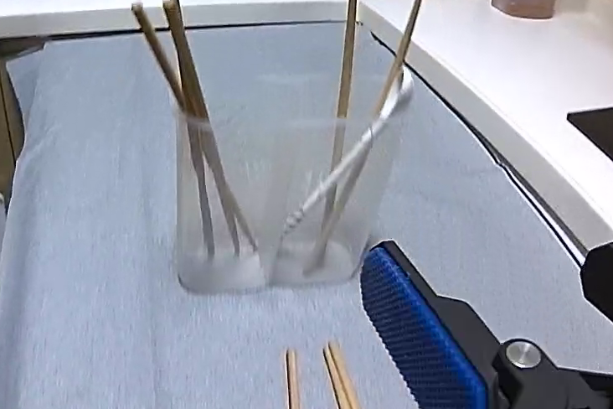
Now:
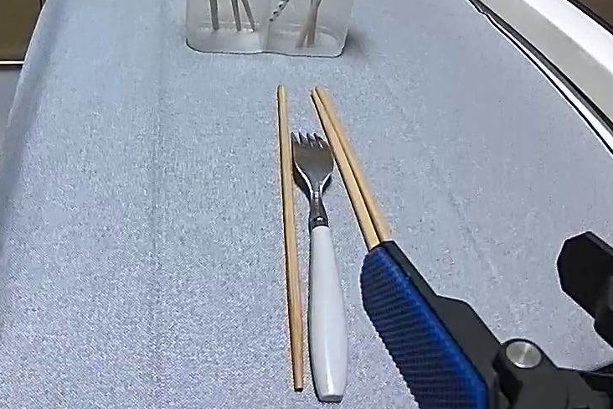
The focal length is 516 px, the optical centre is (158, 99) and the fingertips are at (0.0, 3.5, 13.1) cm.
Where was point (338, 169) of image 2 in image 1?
out of view
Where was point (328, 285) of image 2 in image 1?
out of view
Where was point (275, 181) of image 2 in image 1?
out of view
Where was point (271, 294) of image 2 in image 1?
out of view
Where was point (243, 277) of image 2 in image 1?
out of view
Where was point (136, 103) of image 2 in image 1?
[129, 390]
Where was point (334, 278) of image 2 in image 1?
out of view
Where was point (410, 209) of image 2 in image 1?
out of view
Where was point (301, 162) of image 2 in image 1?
out of view
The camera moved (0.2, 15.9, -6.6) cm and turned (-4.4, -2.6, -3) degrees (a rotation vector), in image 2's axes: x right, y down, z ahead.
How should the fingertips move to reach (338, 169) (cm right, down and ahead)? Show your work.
Same point in image 1: out of view, so can't triangulate
Depth ≈ 31.5 cm
Right of the camera ≈ 11.6 cm
Down from the camera ≈ 4.5 cm
From the fingertips = (right, down, depth) − fingertips = (11.6, 4.5, 31.5) − (0.0, 3.5, 13.1) = (11.6, 1.0, 18.4) cm
Would the fingertips close on that exact spot? no
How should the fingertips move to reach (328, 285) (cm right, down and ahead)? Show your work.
Same point in image 1: out of view, so can't triangulate
Depth ≈ 22.8 cm
Right of the camera ≈ 8.2 cm
Down from the camera ≈ 9.0 cm
From the fingertips = (right, down, depth) − fingertips = (8.2, 9.0, 22.8) − (0.0, 3.5, 13.1) = (8.2, 5.5, 9.7) cm
Would the fingertips close on that exact spot? no
